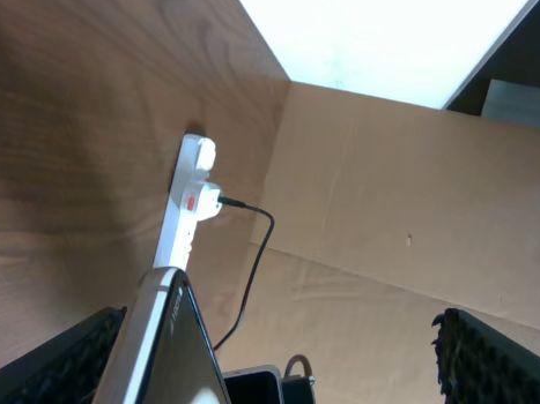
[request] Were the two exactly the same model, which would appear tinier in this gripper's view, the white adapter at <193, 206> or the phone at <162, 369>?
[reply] The white adapter.
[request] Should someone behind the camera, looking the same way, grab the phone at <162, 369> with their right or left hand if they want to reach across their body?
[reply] Right.
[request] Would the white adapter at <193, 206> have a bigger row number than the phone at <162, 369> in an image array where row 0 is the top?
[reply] No.
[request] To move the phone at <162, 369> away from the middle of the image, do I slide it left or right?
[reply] Left.
